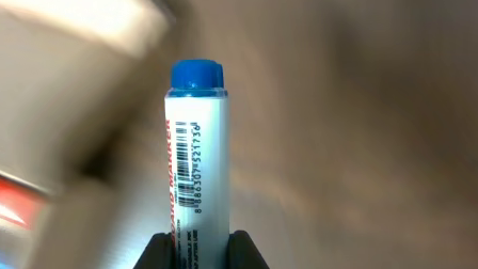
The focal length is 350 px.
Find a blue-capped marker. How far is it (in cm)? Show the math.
Location: (196, 101)
Endpoints: (169, 192), (227, 191)
Size in the image = √((227 - 169)² + (192 - 191)²) = 58 px
Real size ≈ 1.3 cm
Distance = focal length × real size / size in the image = 350 × 1.3 / 58 = 7.8 cm
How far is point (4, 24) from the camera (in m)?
0.273
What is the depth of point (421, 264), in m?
0.227
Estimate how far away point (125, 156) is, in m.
0.254
